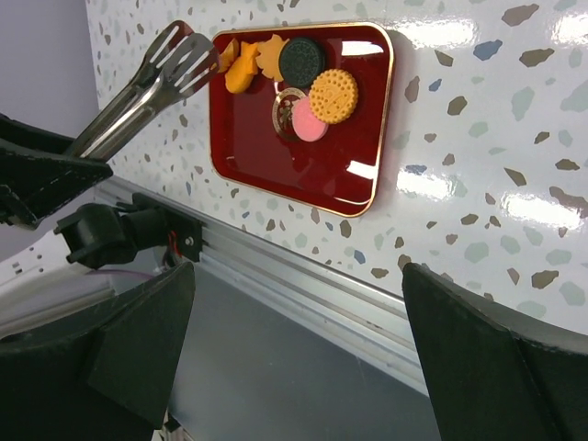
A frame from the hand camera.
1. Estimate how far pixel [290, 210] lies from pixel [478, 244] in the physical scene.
20.5 cm
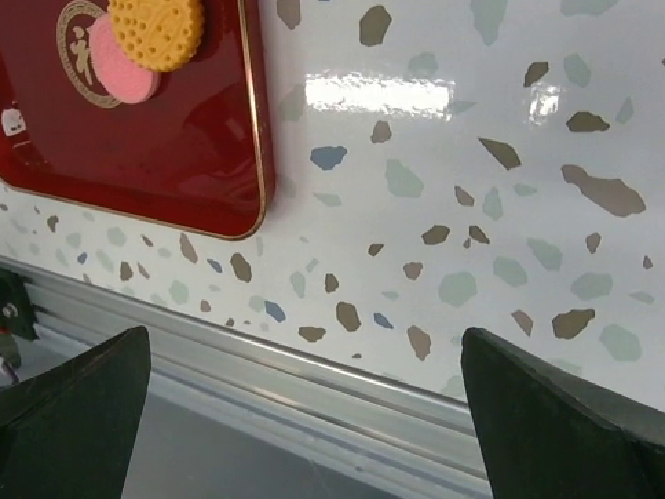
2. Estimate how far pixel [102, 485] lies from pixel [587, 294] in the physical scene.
19.1 cm
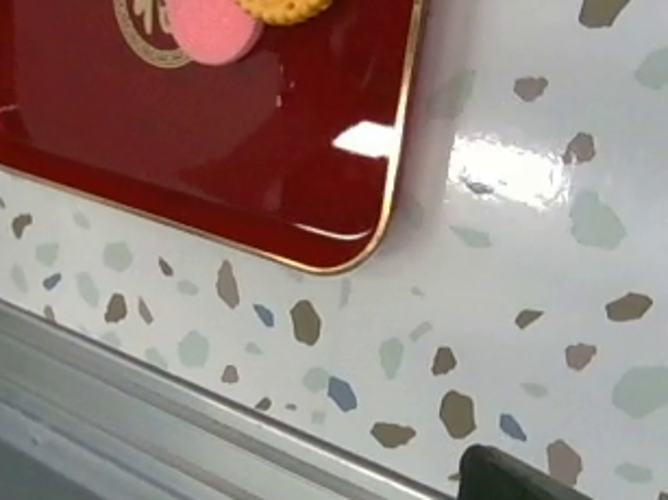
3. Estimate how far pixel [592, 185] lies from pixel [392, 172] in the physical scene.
6.1 cm
